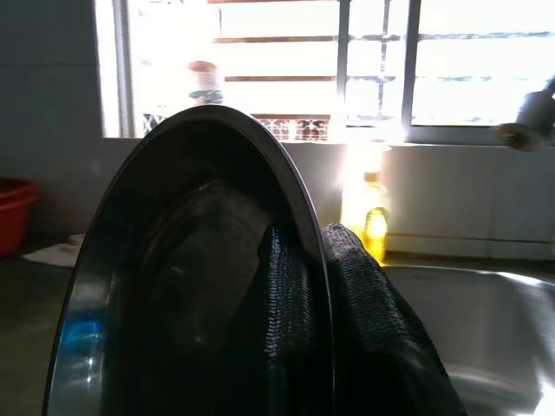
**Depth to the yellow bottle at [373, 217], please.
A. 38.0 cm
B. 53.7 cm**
B.

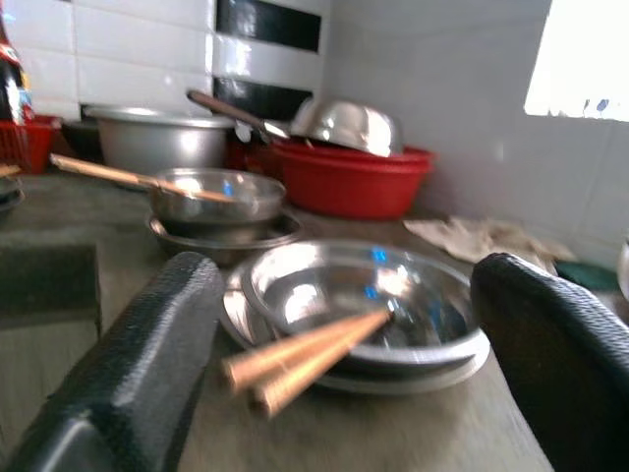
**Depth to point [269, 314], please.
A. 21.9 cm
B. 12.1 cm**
A.

